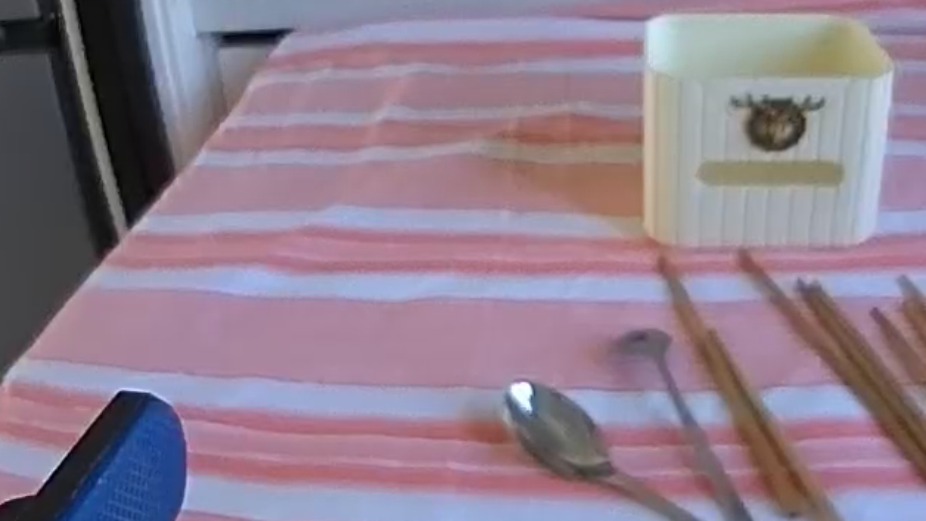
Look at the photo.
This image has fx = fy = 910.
The z-distance from the camera to the cream utensil box at [766, 114] is 0.558 m.
Edge to edge, the cream utensil box at [766, 114] spans 0.157 m.
